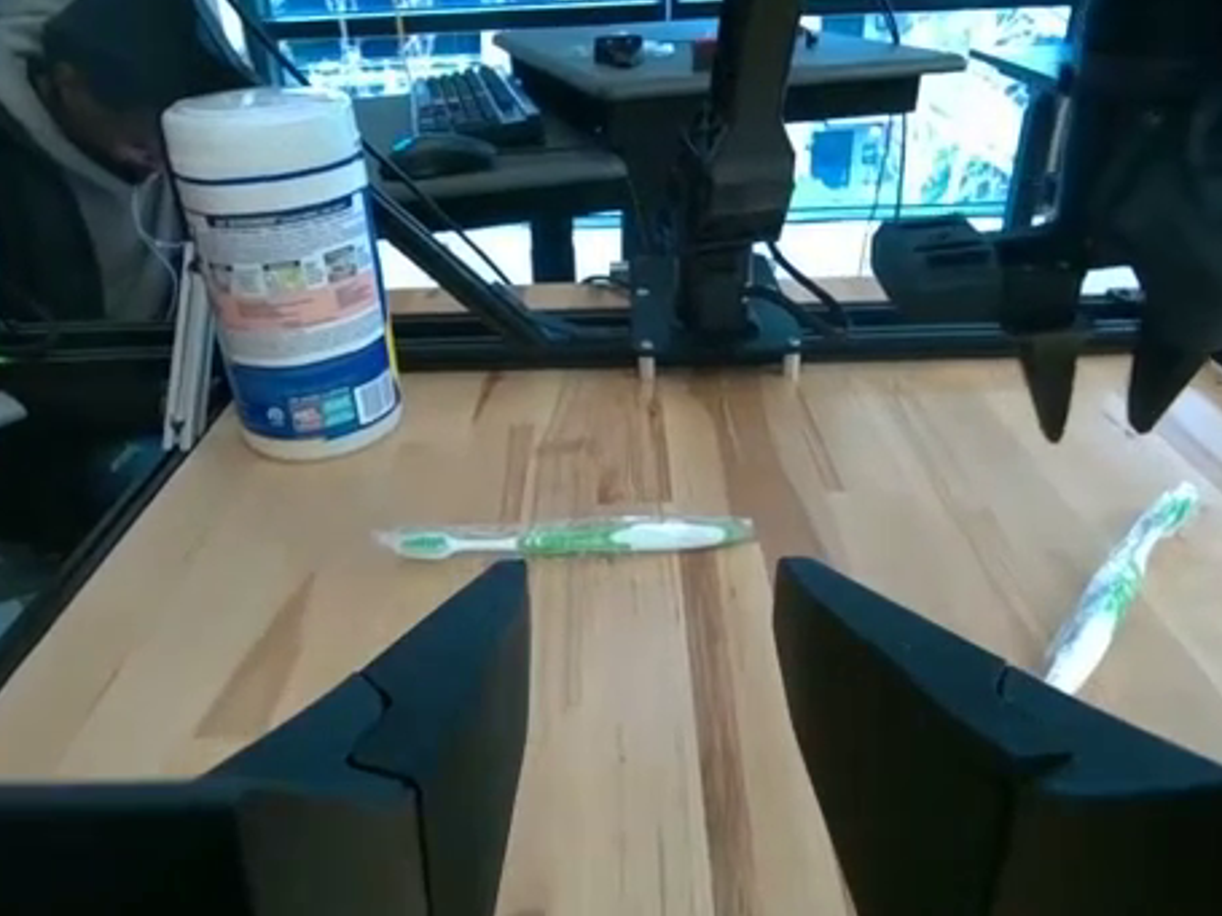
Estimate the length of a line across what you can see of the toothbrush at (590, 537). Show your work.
Physical span ~ 19.5 cm
Endpoints: (390, 545), (750, 531)
Span in pixels = sqrt((750 - 390)**2 + (545 - 531)**2) = 360 px
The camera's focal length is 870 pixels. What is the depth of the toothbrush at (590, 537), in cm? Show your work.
Depth = focal length * physical span / span in pixels = 870 * 19.5 / 360 = 47.1 cm
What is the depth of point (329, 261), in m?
0.502
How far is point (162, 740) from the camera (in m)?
0.365
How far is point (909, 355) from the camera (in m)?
0.646
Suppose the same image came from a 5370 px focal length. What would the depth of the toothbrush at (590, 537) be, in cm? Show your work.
Depth = focal length * physical span / span in pixels = 5370 * 19.5 / 360 = 290.9 cm
